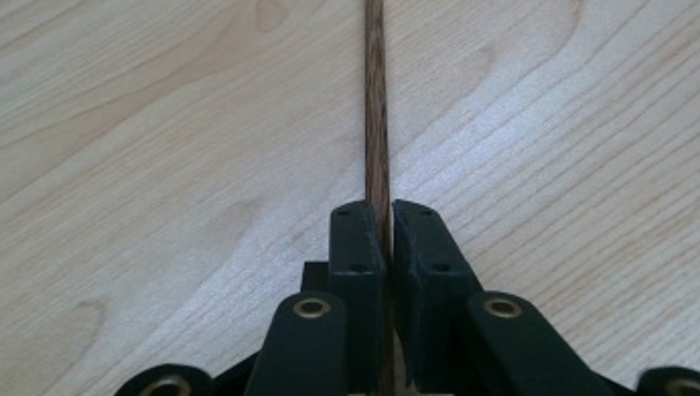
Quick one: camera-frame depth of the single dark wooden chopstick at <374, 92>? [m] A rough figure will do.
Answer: 0.13
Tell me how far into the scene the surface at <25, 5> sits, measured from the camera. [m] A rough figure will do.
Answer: 0.17
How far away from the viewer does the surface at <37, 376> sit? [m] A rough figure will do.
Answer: 0.11
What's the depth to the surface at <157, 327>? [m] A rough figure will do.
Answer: 0.11
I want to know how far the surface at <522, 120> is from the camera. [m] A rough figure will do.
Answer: 0.13
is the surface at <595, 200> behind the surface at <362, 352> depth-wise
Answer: Yes.
